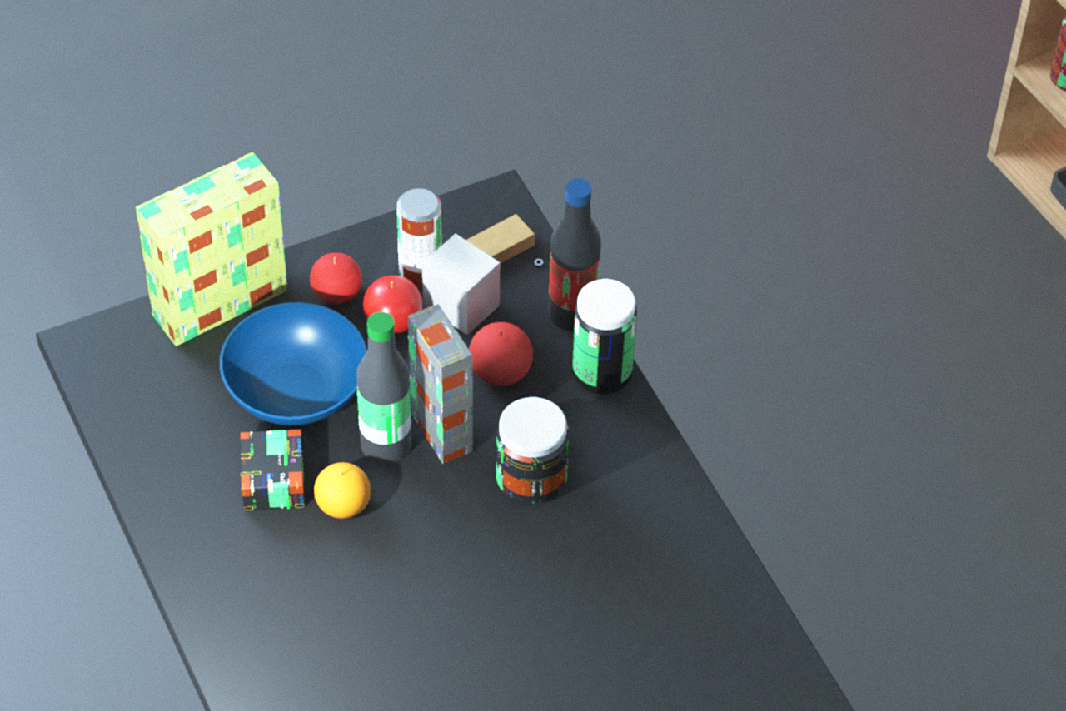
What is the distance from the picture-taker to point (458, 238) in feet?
10.624

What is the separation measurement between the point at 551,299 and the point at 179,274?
0.452 metres

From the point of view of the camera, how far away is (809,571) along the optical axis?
4.003m

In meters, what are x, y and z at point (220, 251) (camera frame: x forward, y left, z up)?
(3.156, 0.371, 0.124)

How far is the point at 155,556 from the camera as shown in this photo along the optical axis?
3.047 metres

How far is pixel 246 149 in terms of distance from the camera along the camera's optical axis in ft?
14.783

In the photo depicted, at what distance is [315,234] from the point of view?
4.393 meters

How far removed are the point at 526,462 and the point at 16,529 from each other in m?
1.267

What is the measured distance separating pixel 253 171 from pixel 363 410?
0.320m

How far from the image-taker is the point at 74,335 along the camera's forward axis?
127.62 inches

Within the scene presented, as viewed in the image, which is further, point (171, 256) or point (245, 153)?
point (245, 153)

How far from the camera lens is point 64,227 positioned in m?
4.392

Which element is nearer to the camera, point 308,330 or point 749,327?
point 308,330

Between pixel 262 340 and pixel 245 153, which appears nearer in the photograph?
pixel 262 340

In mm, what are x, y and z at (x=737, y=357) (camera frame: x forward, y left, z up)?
(4251, -327, -3)

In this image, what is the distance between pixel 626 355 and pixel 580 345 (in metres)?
0.057

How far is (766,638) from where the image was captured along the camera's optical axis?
117.89 inches

